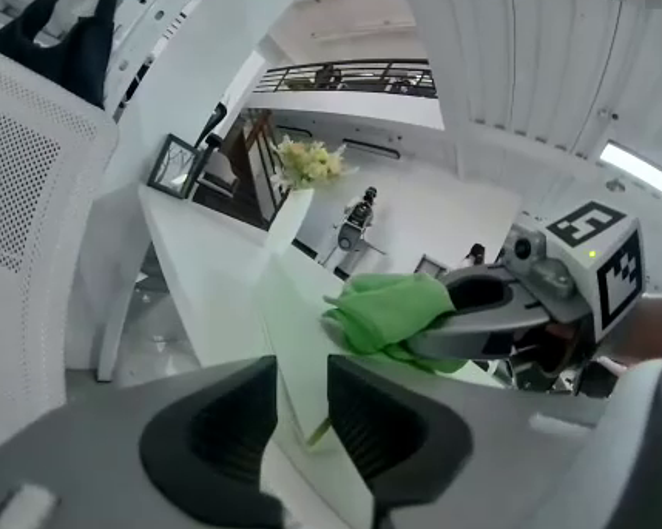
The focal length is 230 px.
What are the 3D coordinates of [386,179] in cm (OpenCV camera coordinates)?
(100.8, -150.0, 394.9)

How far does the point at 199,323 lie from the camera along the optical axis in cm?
19.4

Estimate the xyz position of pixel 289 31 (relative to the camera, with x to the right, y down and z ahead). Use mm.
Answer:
(-874, -5556, 3949)

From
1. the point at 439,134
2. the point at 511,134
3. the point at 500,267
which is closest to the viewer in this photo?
the point at 500,267

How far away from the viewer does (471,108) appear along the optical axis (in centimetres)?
215.2

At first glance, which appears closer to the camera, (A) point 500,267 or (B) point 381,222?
(A) point 500,267

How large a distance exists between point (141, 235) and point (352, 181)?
13.260ft

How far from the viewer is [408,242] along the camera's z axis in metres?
3.730

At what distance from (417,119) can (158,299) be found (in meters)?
3.340

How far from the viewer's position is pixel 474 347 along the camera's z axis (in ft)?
0.478

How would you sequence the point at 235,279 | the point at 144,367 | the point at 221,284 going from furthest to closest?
1. the point at 144,367
2. the point at 235,279
3. the point at 221,284

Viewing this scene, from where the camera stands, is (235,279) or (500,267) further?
(235,279)

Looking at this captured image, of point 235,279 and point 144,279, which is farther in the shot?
point 144,279

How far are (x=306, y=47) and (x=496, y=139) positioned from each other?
496.1 centimetres

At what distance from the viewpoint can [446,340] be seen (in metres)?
0.152

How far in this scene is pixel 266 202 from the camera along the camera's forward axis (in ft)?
12.535

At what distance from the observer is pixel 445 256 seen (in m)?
3.507

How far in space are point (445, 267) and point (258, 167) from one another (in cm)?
371.7

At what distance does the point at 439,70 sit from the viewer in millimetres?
1620

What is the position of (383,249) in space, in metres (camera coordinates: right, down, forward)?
(0.882, -0.253, 3.875)

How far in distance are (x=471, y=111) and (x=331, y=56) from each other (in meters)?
3.605

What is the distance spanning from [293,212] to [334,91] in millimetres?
3967

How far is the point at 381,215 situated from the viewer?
3929mm
